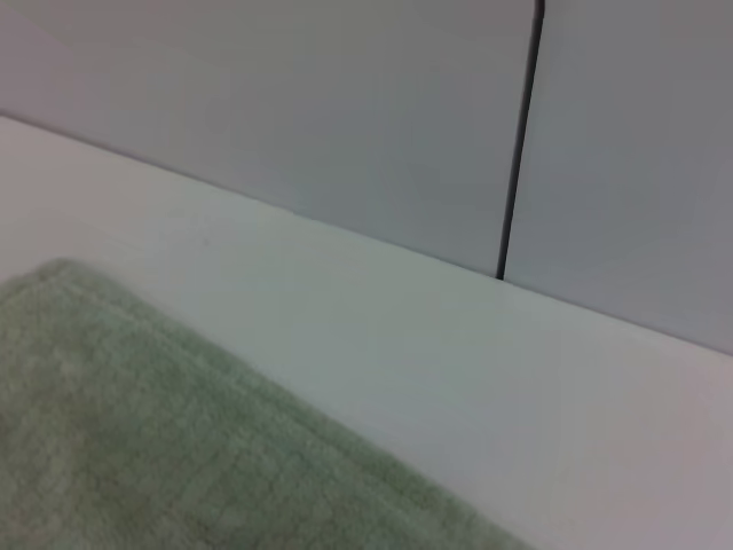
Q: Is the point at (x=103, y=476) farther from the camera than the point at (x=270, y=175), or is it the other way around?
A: The point at (x=270, y=175).
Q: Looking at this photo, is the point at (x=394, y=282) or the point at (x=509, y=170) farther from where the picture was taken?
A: The point at (x=394, y=282).
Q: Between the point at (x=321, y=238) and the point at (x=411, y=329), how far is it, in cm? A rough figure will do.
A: 8 centimeters.
